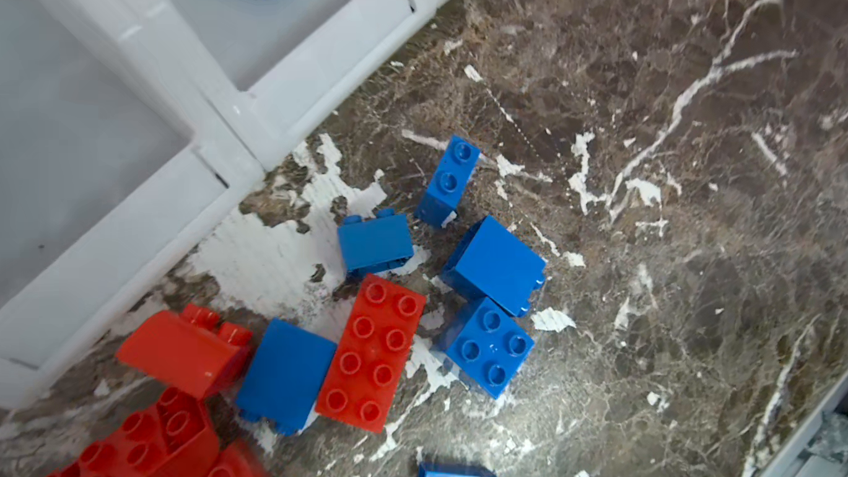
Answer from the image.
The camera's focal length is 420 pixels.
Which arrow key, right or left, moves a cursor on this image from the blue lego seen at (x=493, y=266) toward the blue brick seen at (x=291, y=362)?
left
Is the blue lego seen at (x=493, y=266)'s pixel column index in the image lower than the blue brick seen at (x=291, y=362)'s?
no
